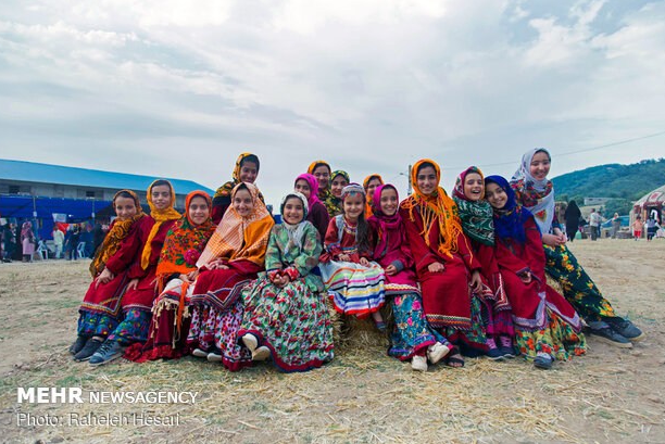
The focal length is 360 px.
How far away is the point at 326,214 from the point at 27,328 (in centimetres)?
422

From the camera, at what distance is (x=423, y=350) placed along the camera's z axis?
3276 mm

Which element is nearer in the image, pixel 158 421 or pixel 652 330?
pixel 158 421

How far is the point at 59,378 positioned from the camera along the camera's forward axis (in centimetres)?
312

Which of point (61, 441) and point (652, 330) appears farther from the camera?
point (652, 330)

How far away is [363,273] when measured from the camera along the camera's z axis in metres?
3.65

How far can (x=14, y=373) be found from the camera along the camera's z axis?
324 cm

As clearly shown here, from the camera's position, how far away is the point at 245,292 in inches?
139

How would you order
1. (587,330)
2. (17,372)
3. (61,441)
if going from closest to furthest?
(61,441) → (17,372) → (587,330)

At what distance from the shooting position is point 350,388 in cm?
288

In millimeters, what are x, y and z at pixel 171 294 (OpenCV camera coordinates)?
(-1597, 721, 3540)

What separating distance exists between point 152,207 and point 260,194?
134 centimetres

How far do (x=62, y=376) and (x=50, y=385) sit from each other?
8.2 inches

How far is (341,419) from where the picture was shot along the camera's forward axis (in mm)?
2398

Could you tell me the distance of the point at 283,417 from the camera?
244 cm

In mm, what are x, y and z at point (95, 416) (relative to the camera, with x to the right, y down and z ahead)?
(-1642, 1345, 2471)

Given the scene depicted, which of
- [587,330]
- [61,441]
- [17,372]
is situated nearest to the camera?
[61,441]

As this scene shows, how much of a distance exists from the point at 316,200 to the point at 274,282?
158cm

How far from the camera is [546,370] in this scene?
3154 mm

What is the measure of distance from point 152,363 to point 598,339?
4728mm

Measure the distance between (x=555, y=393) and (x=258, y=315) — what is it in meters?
2.47

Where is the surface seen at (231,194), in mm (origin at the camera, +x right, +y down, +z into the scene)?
(-1174, -315, 4180)

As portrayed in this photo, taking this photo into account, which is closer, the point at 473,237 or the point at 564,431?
the point at 564,431
